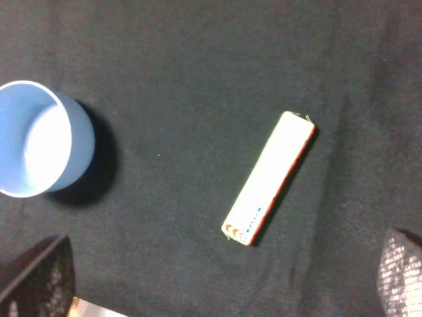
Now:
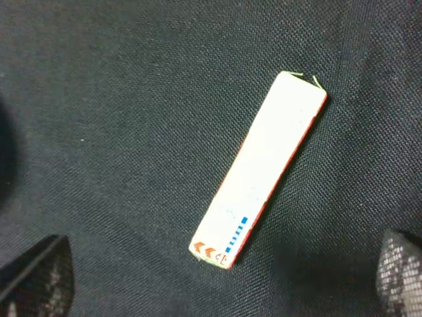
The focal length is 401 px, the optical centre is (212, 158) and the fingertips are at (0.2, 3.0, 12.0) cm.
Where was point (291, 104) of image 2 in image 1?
[291, 132]
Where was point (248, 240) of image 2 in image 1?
[263, 226]
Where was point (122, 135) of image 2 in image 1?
[184, 152]
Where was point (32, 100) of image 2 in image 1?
[130, 128]
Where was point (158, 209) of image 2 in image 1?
[203, 204]
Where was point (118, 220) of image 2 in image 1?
[176, 210]
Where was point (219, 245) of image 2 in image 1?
[242, 227]
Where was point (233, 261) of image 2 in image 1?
[251, 240]
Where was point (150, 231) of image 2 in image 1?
[197, 219]
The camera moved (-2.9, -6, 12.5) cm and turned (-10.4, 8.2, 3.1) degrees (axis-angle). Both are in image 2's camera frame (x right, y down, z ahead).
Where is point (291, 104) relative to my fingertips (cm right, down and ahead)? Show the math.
Match in image 1: (291, 132)
Lens distortion: small
Without the rotation = (291, 132) rotated by (10.4, -8.2, -3.1) degrees = (230, 55)
Parallax in x = 230 - 291 = -61 px
Pixels from centre = 230 - 212 = 18 px
Depth = (focal length * move right - pixels from centre * move ahead) / parallax = (401 * (-2.9) - 18 * 12.5) / (-61) = (-1162.9 - 225) / (-61) = -1387.9 / (-61) = 22.8 cm
Right of the camera = (x - centre x) * depth / focal length = (291 - 212) * 22.8 / 401 = 4.5 cm
Down from the camera = (y - centre y) * depth / focal length = (104 - 158) * 22.8 / 401 = -3.1 cm
Offset = (right, down, depth) - fingertips = (4.5, -3.1, 22.8) - (0.2, 3.0, 12.0) = (4.3, -6.1, 10.8) cm
Between the fingers? no
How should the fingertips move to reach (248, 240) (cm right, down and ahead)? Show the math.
Match in image 1: (263, 226)
Lens distortion: small
Without the rotation = (263, 226) rotated by (10.4, -8.2, -3.1) degrees = (206, 151)
Parallax in y = 151 - 240 = -89 px
Pixels from centre = 151 - 158 = -7 px
Depth = (focal length * move down - pixels from centre * move ahead) / parallax = (401 * (-6) - (-7) * 12.5) / (-89) = (-2406 - (-87.5)) / (-89) = -2318.5 / (-89) = 26.1 cm
Right of the camera = (x - centre x) * depth / focal length = (248 - 212) * 26.1 / 401 = 2.3 cm
Down from the camera = (y - centre y) * depth / focal length = (240 - 158) * 26.1 / 401 = 5.3 cm
Offset = (right, down, depth) - fingertips = (2.3, 5.3, 26.1) - (0.2, 3.0, 12.0) = (2.1, 2.3, 14.1) cm
Between the fingers? no
